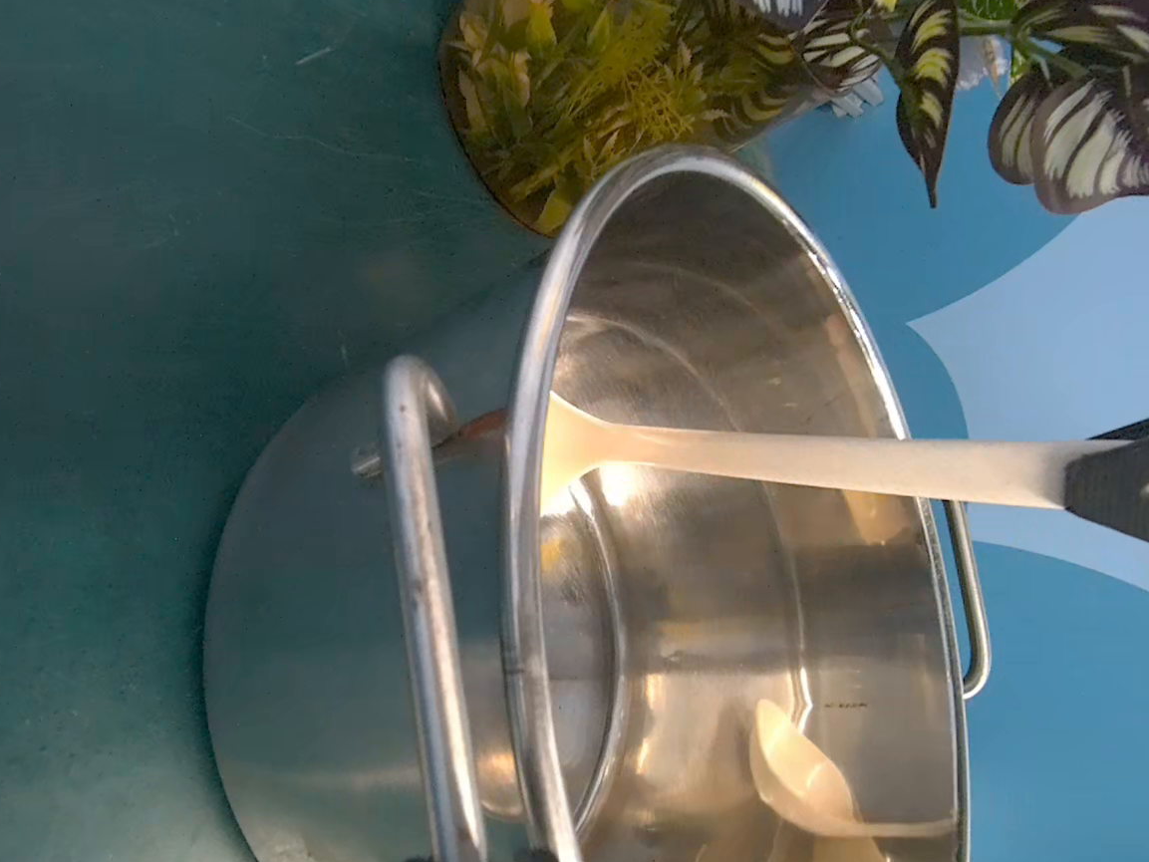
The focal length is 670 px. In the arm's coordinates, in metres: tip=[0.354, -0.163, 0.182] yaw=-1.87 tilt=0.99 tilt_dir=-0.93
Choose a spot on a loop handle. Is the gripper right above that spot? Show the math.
Loop handle: pixel (420, 560)
Spot straight below the gripper: (486, 841)
Gap right in the picture: about -0.005 m
Gap up in the picture: about 0.038 m
Picture right, in the arm's axes = (cos(yaw), sin(yaw)) = (cos(-1.87), sin(-1.87)) = (-0.295, -0.956)
Picture up, in the arm's axes = (-sin(yaw), cos(yaw)) = (0.956, -0.295)
Move = gap right * picture right + gap up * picture up = -0.005 * (-0.295, -0.956) + 0.038 * (0.956, -0.295) = (0.038, -0.006) m
New position = tip + move = (0.354, -0.163) + (0.038, -0.006) = (0.392, -0.169) m
Length of the move = sqrt(0.038^2 + (-0.006)^2) = 0.038 m
Lined up (within 0.02 m)? 0.038 >= 0.02, so no
